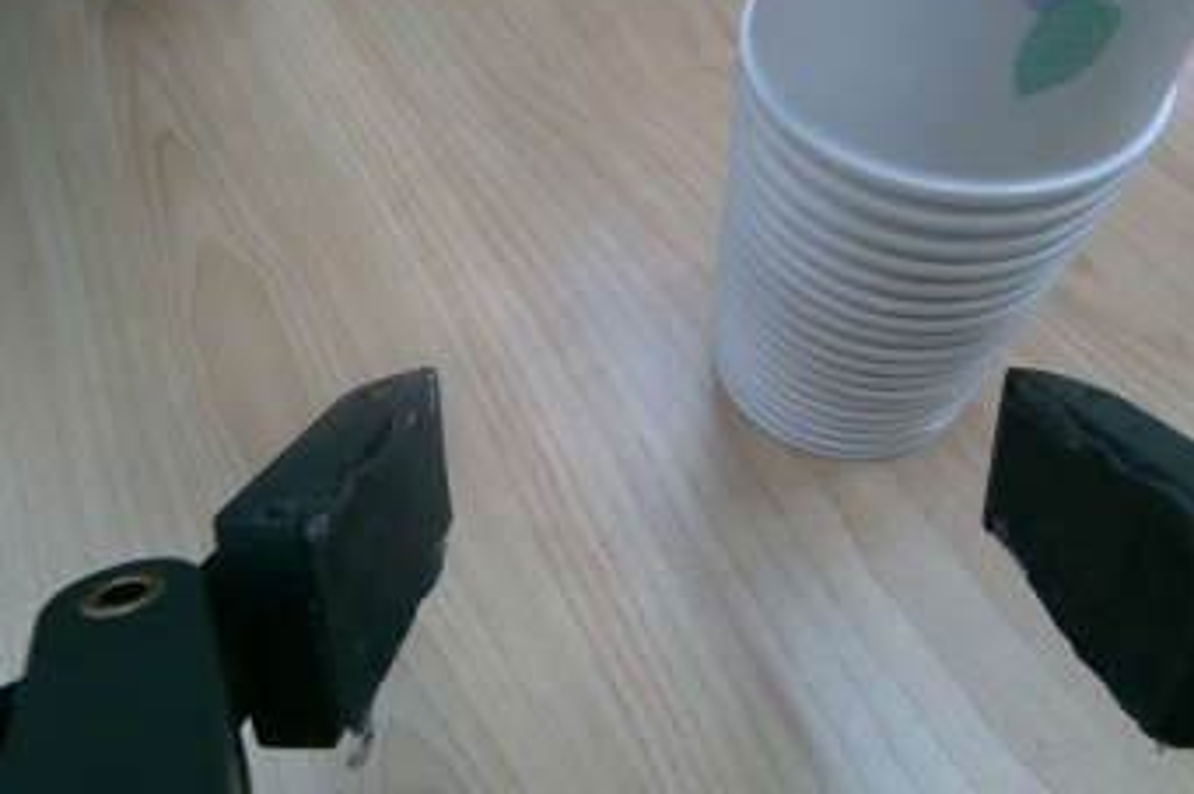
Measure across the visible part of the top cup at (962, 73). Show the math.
Actual size ≈ 6.0 cm
Opposite edges: (758, 73), (1174, 73)
Size in the image = 1174 − 758 = 416 px
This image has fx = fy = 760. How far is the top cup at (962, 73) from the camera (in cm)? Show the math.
Depth = focal length × actual size ÷ size in the image = 760 × 6.0 ÷ 416 = 11.0 cm
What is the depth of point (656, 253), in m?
0.229
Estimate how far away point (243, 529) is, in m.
0.063
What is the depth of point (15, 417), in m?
0.205
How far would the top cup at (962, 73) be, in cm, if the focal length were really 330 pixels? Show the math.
Depth = focal length × actual size ÷ size in the image = 330 × 6.0 ÷ 416 = 4.8 cm
